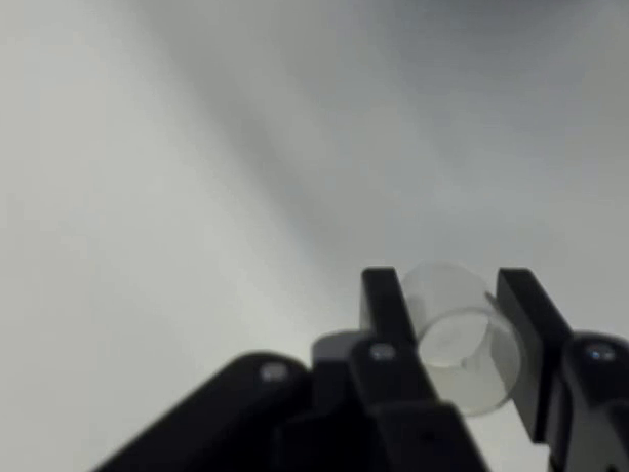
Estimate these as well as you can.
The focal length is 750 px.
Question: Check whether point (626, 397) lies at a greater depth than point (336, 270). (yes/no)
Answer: no

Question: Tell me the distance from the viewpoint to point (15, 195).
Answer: 25.3 cm

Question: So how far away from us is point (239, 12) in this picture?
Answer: 23.9 cm

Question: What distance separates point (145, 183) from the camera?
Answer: 25.1 cm

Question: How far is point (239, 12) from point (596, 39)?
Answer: 11.2 cm

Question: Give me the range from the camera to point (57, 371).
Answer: 26.5 cm

